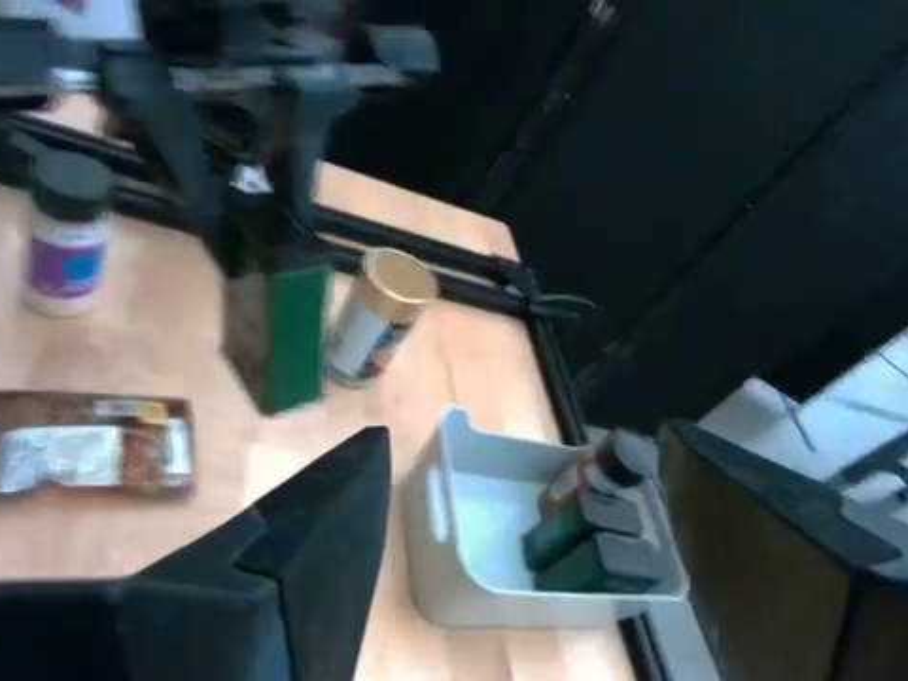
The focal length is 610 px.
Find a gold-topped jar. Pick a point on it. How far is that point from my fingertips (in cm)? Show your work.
Where the fingertips would meet: at (519, 448), depth ≈ 10.9 cm
Gold-topped jar: at (383, 305), depth ≈ 45.5 cm
Ahead = object depth − fingertip depth = 45.5 − 10.9 = 34.6 cm
Right of the fingertips ≈ -6.8 cm
Down from the fingertips ≈ -4.7 cm
Straight-line distance = √(ahead² + right² + down²) = √(34.6² + (-6.8)² + (-4.7)²) = 35.6 cm
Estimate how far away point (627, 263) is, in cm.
153.6
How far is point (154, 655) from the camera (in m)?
0.036
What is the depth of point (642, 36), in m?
1.154
